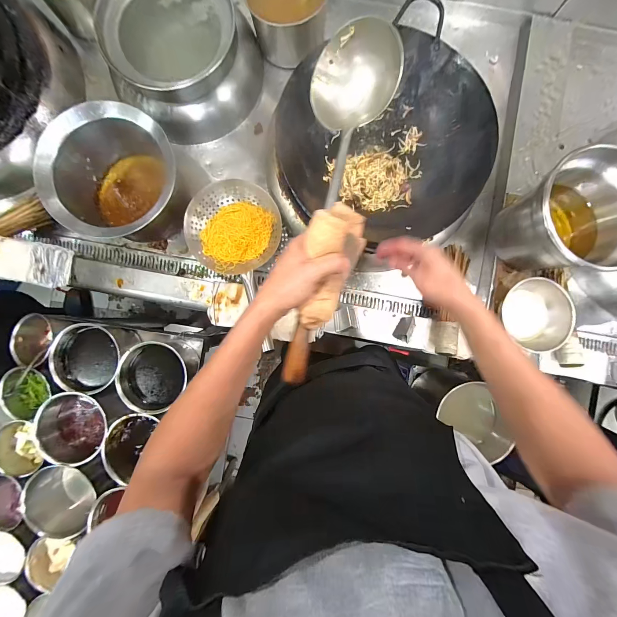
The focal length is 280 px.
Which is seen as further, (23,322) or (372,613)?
(23,322)

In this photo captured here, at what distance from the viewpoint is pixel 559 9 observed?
73.7 centimetres

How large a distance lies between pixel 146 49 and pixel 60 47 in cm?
26.2

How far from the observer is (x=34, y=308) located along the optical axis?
1.09 metres

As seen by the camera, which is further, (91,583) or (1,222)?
(1,222)

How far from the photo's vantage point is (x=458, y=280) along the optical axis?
1.241 ft

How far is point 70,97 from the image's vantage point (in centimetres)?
75.5

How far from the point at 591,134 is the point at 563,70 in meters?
0.19

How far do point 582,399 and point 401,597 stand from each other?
1.58 metres

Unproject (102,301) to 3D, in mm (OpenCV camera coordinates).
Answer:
(-1077, -36, 1489)

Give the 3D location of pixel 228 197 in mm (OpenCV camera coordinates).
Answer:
(-205, -282, 724)

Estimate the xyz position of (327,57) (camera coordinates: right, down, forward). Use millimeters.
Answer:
(29, -391, 443)

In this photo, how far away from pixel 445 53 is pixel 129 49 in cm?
72.9

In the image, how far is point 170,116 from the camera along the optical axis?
742 mm

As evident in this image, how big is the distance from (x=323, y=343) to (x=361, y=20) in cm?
131.1

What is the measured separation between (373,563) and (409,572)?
21 mm

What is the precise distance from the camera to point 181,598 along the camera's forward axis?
166 mm

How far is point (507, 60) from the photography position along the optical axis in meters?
0.79

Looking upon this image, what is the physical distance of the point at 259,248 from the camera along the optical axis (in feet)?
2.33

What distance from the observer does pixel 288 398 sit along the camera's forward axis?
1.507 ft

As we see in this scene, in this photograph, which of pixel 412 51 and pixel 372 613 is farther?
pixel 412 51

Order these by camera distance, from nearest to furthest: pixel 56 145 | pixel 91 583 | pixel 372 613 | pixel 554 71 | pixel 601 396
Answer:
pixel 372 613
pixel 91 583
pixel 56 145
pixel 554 71
pixel 601 396

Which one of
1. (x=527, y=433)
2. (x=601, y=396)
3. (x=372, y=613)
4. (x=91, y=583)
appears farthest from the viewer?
(x=601, y=396)
